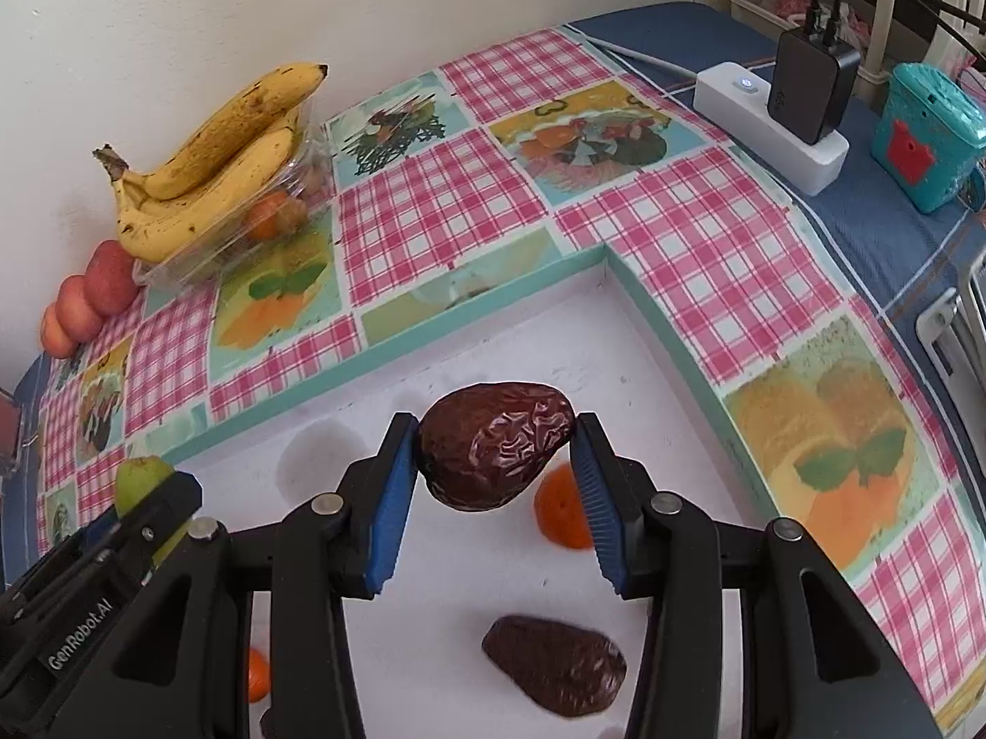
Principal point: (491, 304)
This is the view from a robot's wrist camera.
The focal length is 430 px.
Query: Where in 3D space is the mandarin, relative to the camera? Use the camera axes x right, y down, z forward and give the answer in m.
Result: (0.024, 0.067, 0.136)
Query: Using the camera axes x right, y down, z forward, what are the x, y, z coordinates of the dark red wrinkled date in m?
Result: (0.001, 0.033, 0.099)
